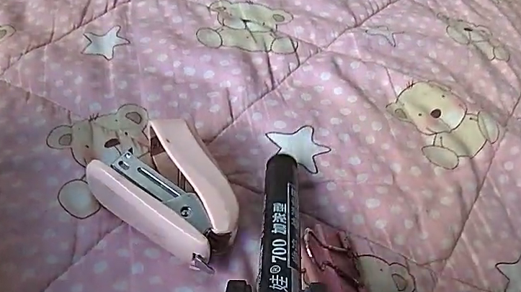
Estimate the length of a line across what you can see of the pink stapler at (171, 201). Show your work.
Actual size ≈ 3.8 cm
Opposite edges: (134, 226), (219, 170)
Size in pixels = sqrt((219 - 134)^2 + (226 - 170)^2) = 102 px
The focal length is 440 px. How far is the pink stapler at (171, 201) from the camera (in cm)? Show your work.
Distance = focal length * actual size / size in pixels = 440 * 3.8 / 102 = 16.4 cm
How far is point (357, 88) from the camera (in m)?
0.241
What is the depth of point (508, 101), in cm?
26.4
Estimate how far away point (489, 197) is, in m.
0.209
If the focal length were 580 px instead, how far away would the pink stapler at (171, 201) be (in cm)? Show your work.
Distance = focal length * actual size / size in pixels = 580 * 3.8 / 102 = 21.6 cm
